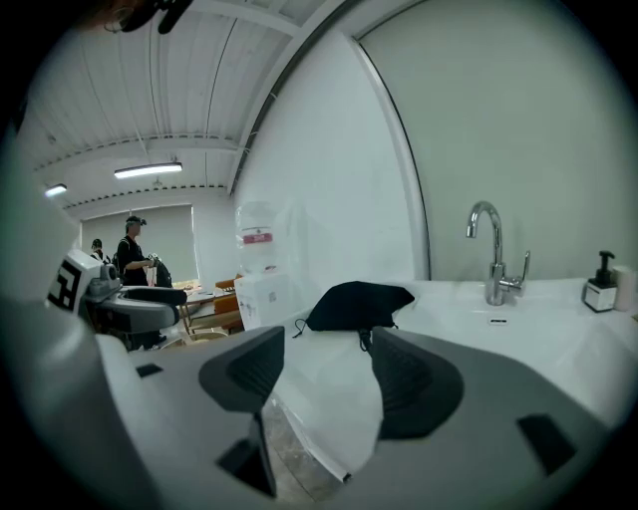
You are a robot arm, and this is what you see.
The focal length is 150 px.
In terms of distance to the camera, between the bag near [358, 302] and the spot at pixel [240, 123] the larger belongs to the spot at pixel [240, 123].
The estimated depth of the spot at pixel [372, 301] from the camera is 37.0 cm.
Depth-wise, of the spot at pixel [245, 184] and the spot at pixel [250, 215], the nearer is the spot at pixel [250, 215].
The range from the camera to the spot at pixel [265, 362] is 7.2 cm.
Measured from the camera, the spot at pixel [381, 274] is 58.1 cm away.
